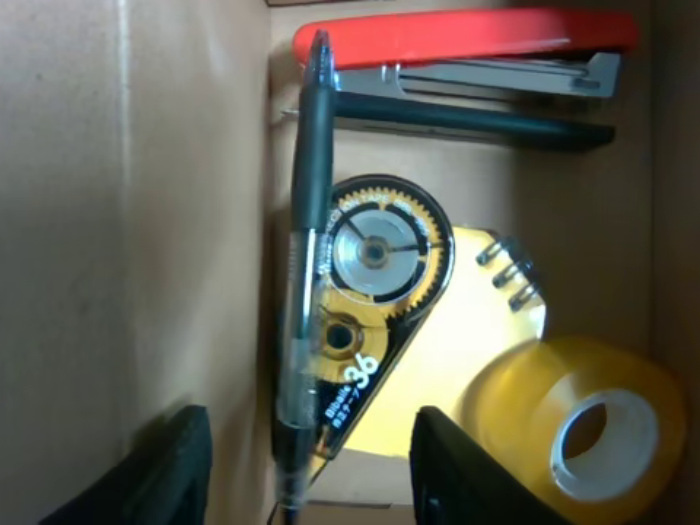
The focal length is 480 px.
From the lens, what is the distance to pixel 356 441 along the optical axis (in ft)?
0.490

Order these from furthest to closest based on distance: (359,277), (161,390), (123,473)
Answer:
(359,277) → (161,390) → (123,473)

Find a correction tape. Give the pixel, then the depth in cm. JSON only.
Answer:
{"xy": [374, 285], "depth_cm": 14.1}

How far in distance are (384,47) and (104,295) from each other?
0.100 metres

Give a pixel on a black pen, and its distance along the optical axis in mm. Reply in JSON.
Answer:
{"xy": [311, 219], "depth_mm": 117}

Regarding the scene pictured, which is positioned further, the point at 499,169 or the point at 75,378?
the point at 499,169

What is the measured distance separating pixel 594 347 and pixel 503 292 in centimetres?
3.0

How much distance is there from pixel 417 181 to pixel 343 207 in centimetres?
3.2

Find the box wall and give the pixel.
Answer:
[56, 219]

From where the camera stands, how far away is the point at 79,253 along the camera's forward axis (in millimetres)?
79

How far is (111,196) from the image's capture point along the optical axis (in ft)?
0.259

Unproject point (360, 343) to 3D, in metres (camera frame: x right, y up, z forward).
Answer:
(0.003, -0.024, 0.142)

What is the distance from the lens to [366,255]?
0.463 ft

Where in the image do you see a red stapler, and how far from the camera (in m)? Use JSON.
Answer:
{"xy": [464, 37], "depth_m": 0.135}

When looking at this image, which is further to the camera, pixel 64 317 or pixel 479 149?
pixel 479 149

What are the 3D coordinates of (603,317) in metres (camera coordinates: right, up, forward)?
(0.083, -0.018, 0.163)

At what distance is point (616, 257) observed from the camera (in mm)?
162

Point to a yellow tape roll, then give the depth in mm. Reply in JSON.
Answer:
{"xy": [572, 425], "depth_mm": 144}

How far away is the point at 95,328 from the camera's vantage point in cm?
8.1

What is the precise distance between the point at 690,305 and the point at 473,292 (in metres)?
0.061

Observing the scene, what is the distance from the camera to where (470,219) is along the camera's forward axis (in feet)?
0.530

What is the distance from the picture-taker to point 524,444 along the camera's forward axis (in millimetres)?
142
